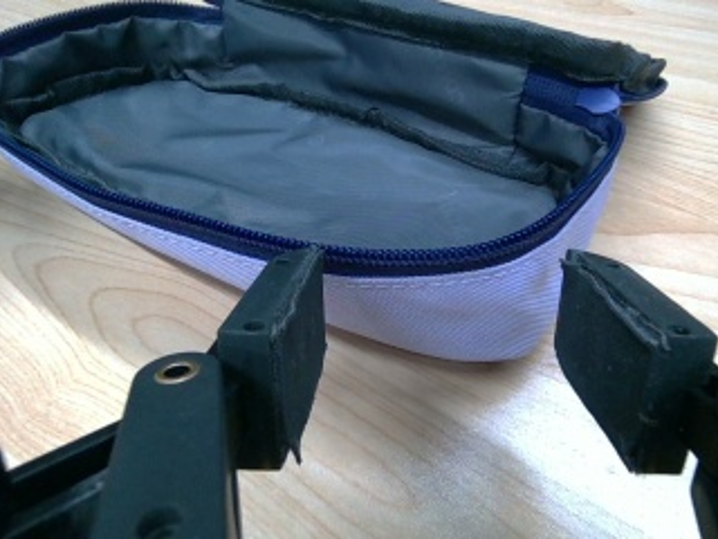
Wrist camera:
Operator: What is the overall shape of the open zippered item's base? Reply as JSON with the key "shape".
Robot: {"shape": "elongated with rounded ends"}
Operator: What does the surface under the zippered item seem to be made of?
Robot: Light wood or wood laminate
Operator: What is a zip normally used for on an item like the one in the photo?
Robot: It is used to open and close the item so that things inside stay in place.
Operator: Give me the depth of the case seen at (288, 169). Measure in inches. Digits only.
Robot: 7.5
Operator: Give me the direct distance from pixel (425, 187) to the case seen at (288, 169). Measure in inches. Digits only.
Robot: 2.1
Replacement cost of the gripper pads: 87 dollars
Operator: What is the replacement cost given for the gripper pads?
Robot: 87 dollars
